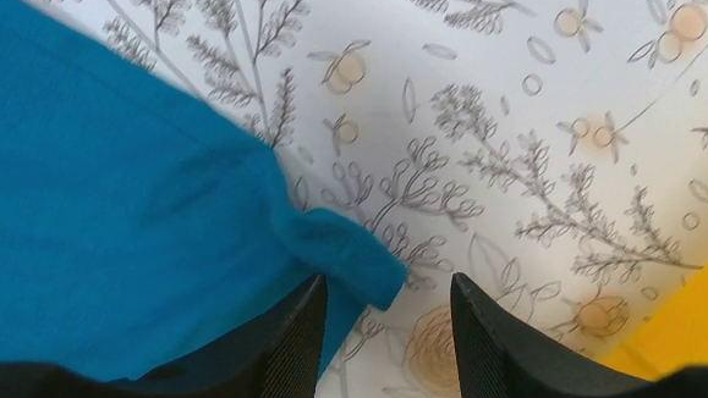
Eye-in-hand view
**By how much should the gripper move forward to bring its tips level with the teal t-shirt near (153, 233), in inches?**
0.7 inches.

**gripper to the teal t-shirt near (153, 233): go left or go right?**
Left.

